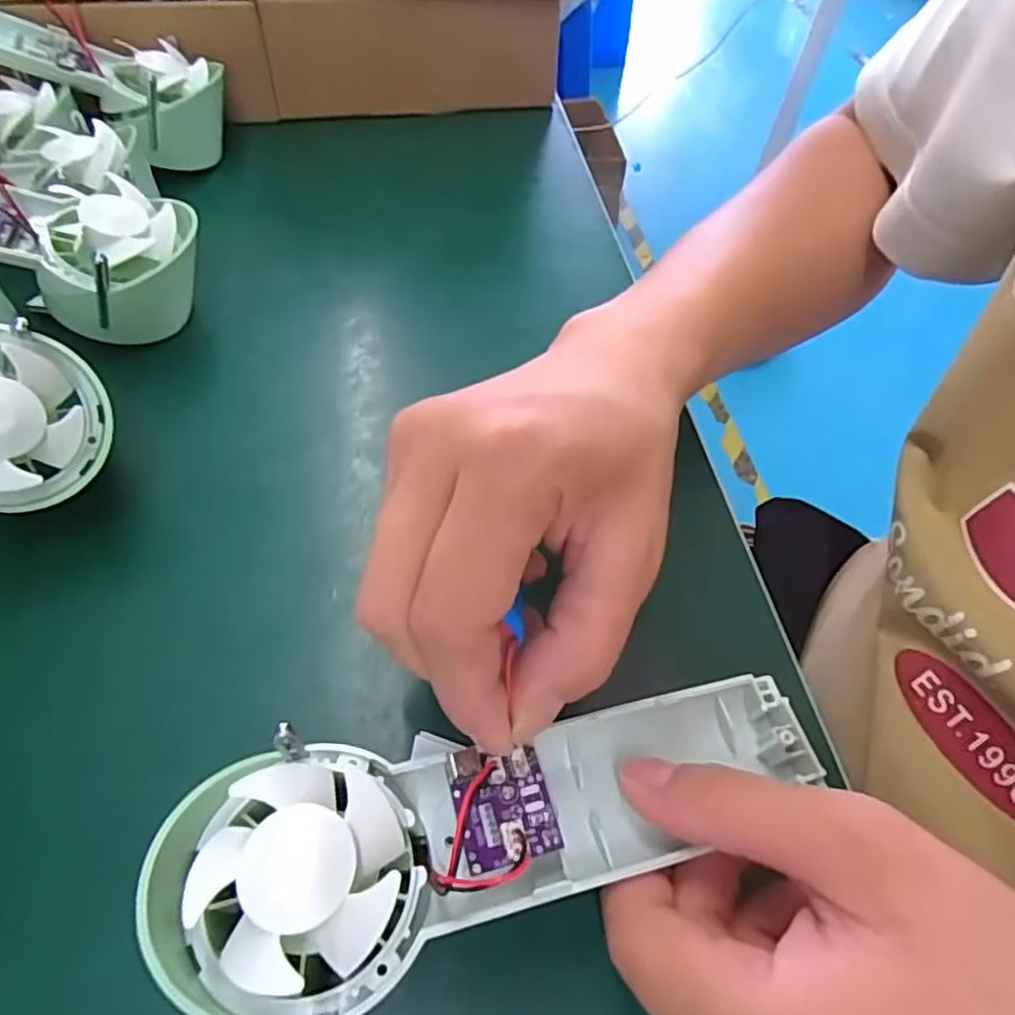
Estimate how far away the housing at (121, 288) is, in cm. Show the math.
Edges: (34, 272), (196, 272)
Actual size ≈ 7.4 cm
Size in the image = 196 - 34 = 162 px
Focal length ≈ 670 px
Depth = focal length * actual size / size in the image = 670 * 7.4 / 162 = 30.6 cm
